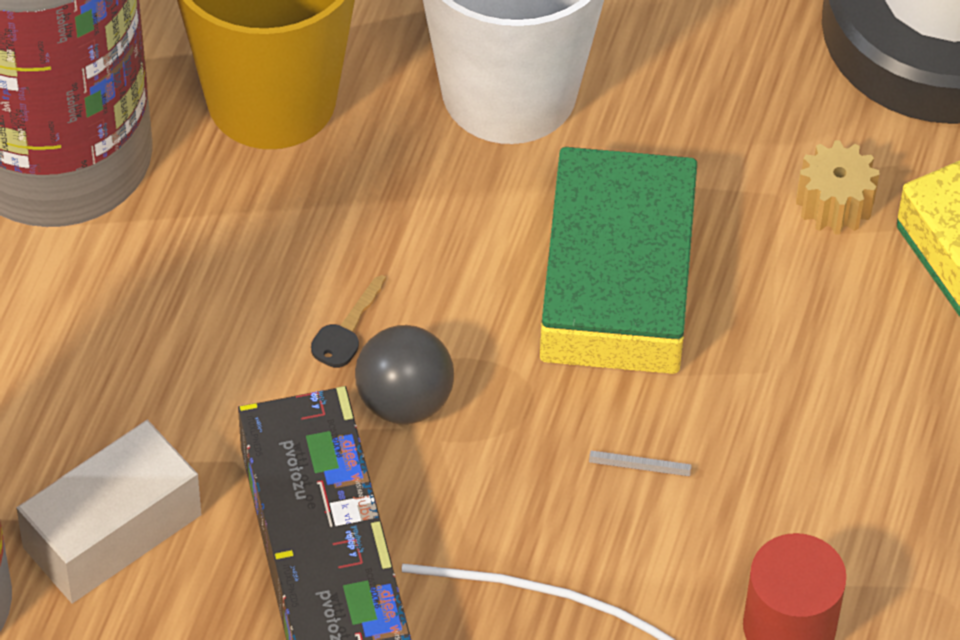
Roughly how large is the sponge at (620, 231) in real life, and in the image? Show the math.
Actual size: about 9.9 cm
Edge pixels: (609, 367), (628, 152)
Size in pixels = sqrt((628 - 609)^2 + (367 - 152)^2) = 216 px
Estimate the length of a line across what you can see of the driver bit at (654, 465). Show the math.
Actual size: about 4.4 cm
Edge pixels: (589, 456), (690, 470)
Size in pixels = sqrt((690 - 589)^2 + (470 - 456)^2) = 102 px
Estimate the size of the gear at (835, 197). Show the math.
Actual size: about 3.5 cm
Edge pixels: (830, 226), (844, 148)
Size in pixels = sqrt((844 - 830)^2 + (226 - 148)^2) = 79 px
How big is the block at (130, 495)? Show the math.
Actual size: about 7.6 cm
Edge pixels: (35, 561), (183, 460)
Size in pixels = sqrt((183 - 35)^2 + (561 - 460)^2) = 179 px
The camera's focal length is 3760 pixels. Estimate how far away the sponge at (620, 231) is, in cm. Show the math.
Depth = focal length * actual size / size in pixels = 3760 * 9.9 / 216 = 172.3 cm
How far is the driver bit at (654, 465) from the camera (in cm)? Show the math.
Depth = focal length * actual size / size in pixels = 3760 * 4.4 / 102 = 162.2 cm
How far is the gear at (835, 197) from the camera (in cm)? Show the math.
Depth = focal length * actual size / size in pixels = 3760 * 3.5 / 79 = 166.6 cm
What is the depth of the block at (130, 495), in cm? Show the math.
Depth = focal length * actual size / size in pixels = 3760 * 7.6 / 179 = 159.6 cm
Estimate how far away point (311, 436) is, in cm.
158.0
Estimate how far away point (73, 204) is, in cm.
167.0
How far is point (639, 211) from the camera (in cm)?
165.0
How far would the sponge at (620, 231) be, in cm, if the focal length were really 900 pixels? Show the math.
Depth = focal length * actual size / size in pixels = 900 * 9.9 / 216 = 41.2 cm
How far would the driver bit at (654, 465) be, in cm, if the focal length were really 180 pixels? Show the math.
Depth = focal length * actual size / size in pixels = 180 * 4.4 / 102 = 7.8 cm
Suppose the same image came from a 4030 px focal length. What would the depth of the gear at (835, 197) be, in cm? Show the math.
Depth = focal length * actual size / size in pixels = 4030 * 3.5 / 79 = 178.5 cm
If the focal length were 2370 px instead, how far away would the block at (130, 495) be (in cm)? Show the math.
Depth = focal length * actual size / size in pixels = 2370 * 7.6 / 179 = 100.6 cm
